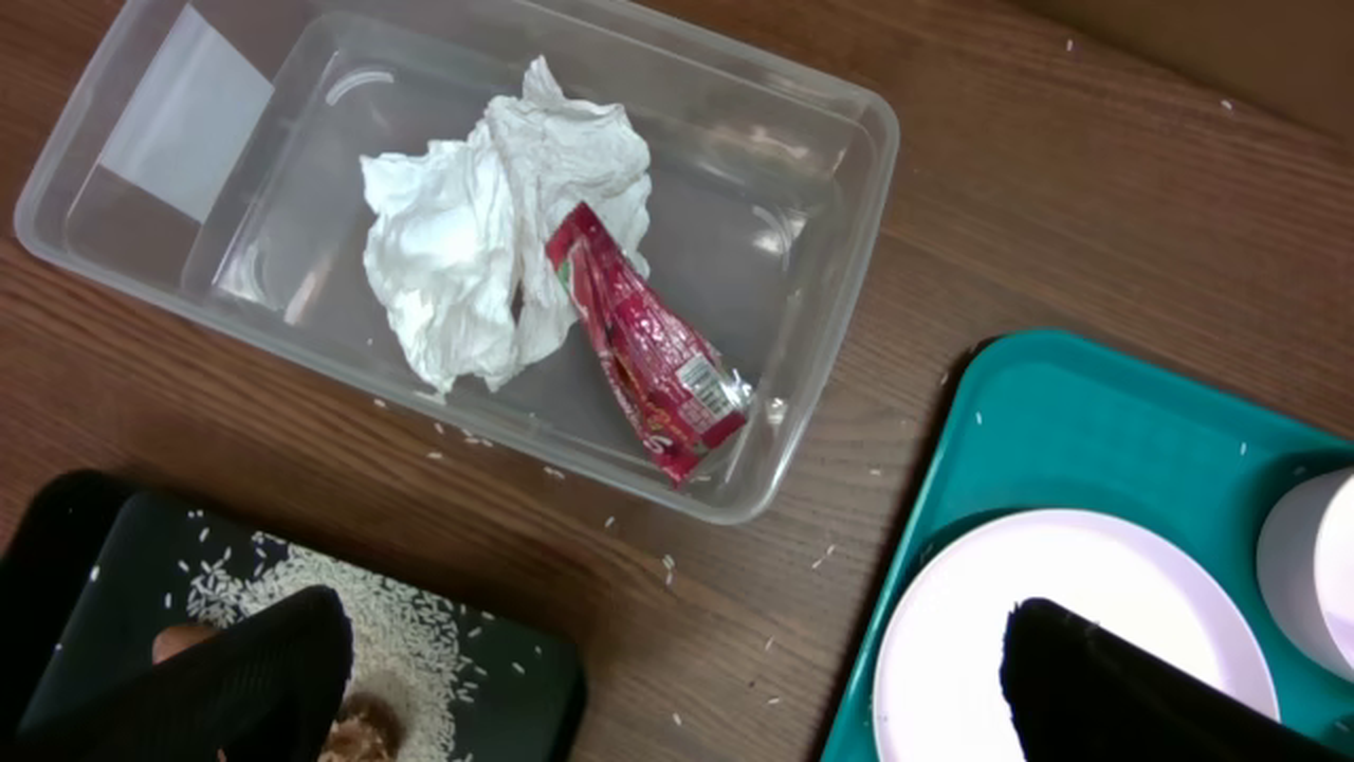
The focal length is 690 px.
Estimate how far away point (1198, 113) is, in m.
0.396
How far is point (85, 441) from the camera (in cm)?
36.0
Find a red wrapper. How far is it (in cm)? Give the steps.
Location: (680, 394)
Opposite edges: (553, 236), (715, 445)
Apparent span = √((715 − 553)² + (445 − 236)²) = 264 px
Physical span ≈ 13.0 cm
Depth = focal length × physical span / apparent span = 690 × 13.0 / 264 = 34.0 cm
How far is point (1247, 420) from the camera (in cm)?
35.3
